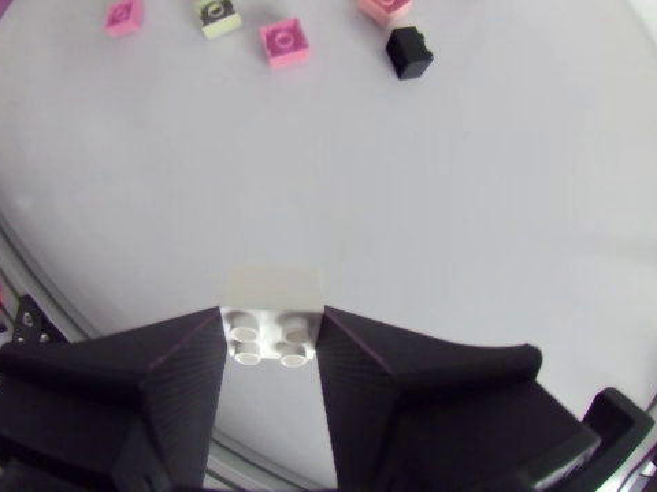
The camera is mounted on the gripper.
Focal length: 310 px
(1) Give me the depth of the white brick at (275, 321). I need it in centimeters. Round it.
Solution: approximately 9 cm
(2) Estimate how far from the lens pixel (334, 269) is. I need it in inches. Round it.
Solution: approximately 9 in
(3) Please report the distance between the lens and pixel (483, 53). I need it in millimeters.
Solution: approximately 213 mm
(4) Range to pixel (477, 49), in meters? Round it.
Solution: approximately 0.21 m
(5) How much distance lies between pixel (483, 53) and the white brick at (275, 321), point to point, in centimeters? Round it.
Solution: approximately 28 cm
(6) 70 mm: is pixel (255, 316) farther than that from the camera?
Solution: yes
